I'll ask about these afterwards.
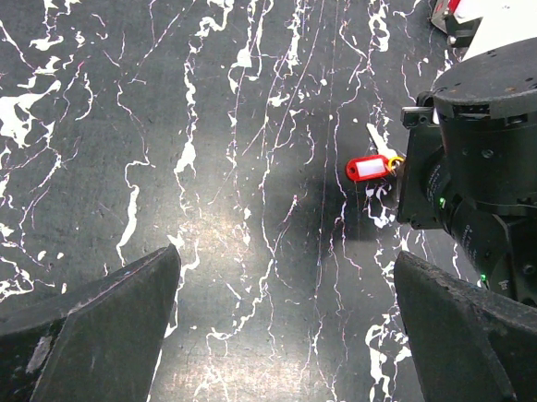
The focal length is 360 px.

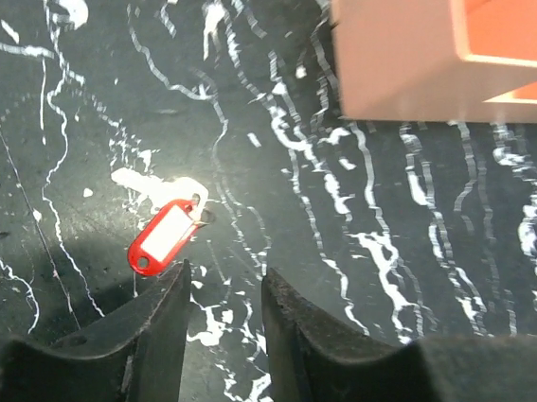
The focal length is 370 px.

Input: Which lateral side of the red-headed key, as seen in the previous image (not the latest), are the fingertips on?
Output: left
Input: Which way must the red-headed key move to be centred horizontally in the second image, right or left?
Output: right
